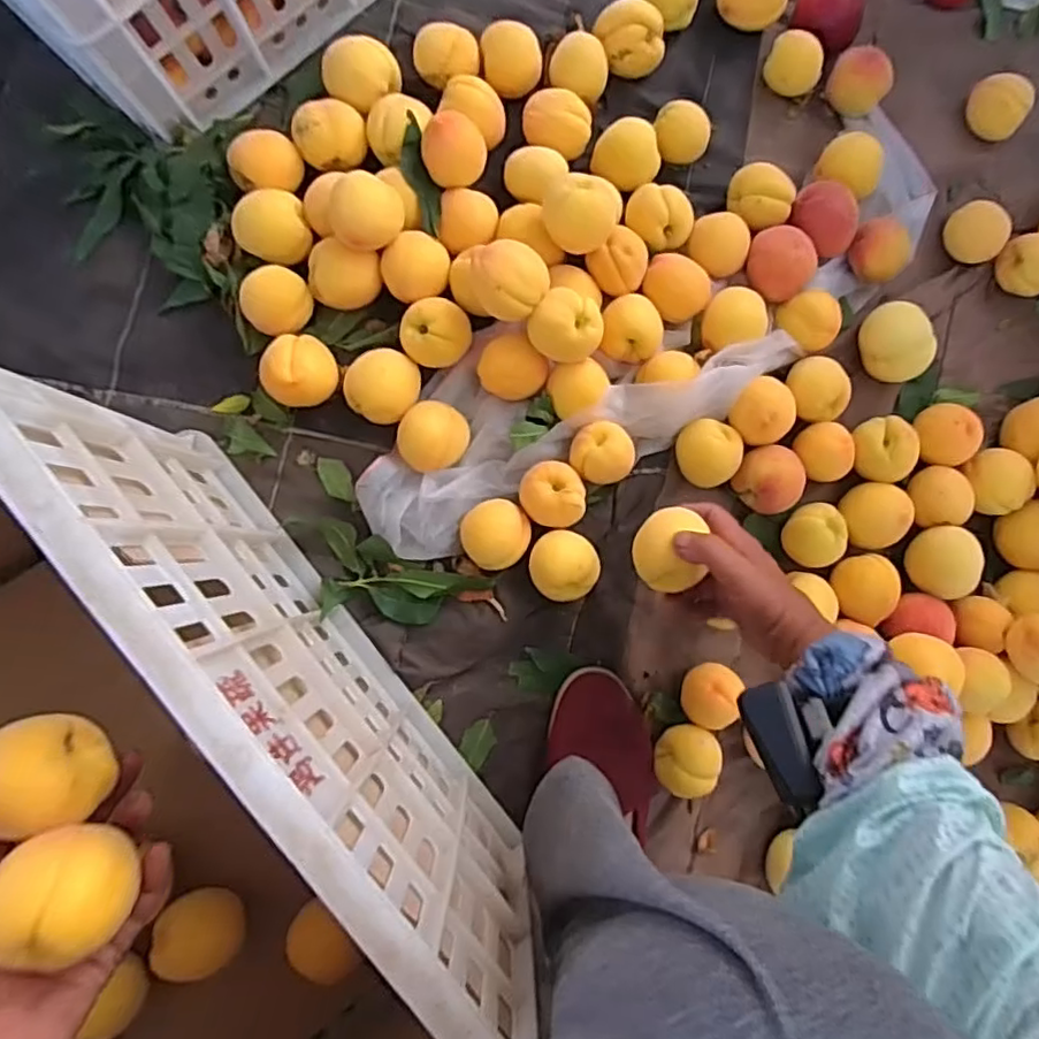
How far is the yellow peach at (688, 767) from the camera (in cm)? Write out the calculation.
Edge pixels: (688, 724), (688, 801)
Real span ≈ 6.7 cm
Span in the image = 801 − 724 = 77 px
Focal length ≈ 680 px
Distance from the camera = focal length × real span / span in the image = 680 × 6.7 / 77 = 59.2 cm
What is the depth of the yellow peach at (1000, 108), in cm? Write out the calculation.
Edge pixels: (964, 106), (1034, 106)
Real span ≈ 7.2 cm
Span in the image = 1034 − 964 = 70 px
Distance from the camera = focal length × real span / span in the image = 680 × 7.2 / 70 = 69.9 cm
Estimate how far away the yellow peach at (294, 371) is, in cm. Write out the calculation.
Edge pixels: (258, 372), (339, 372)
Real span ≈ 6.9 cm
Span in the image = 339 − 258 = 81 px
Distance from the camera = focal length × real span / span in the image = 680 × 6.9 / 81 = 57.9 cm
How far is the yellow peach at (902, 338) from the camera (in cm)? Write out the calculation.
Edge pixels: (896, 300), (896, 385)
Real span ≈ 8.1 cm
Span in the image = 385 − 300 = 85 px
Distance from the camera = focal length × real span / span in the image = 680 × 8.1 / 85 = 64.8 cm
